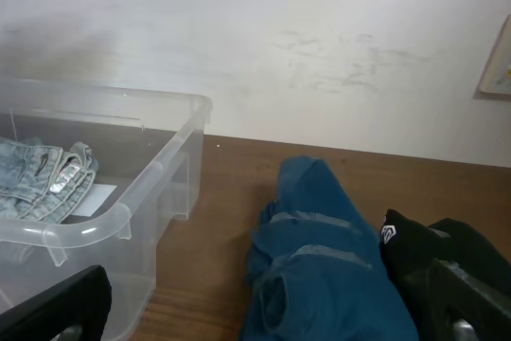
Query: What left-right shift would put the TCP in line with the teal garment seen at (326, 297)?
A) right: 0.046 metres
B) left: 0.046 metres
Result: A) right: 0.046 metres
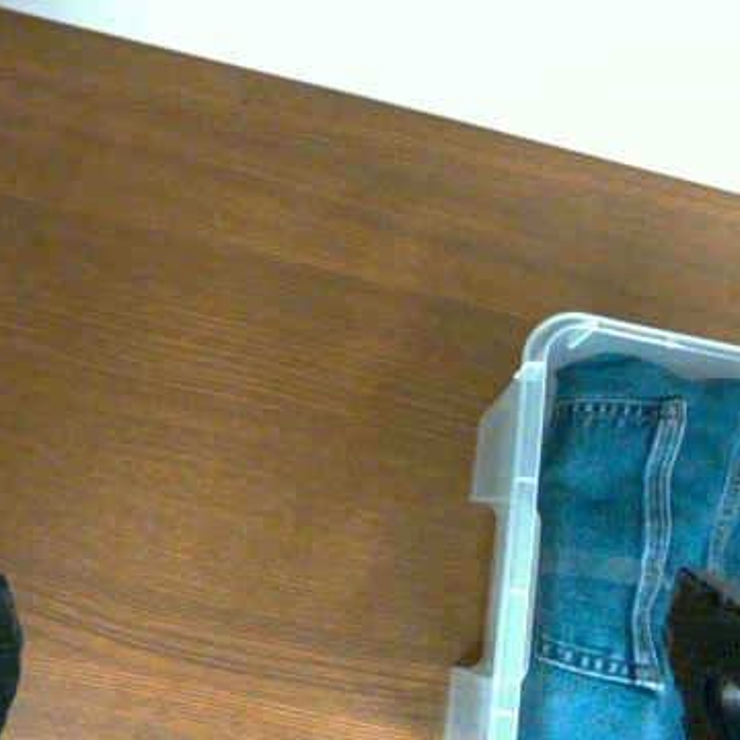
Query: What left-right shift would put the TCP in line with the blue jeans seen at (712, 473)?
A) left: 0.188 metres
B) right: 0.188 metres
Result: B) right: 0.188 metres
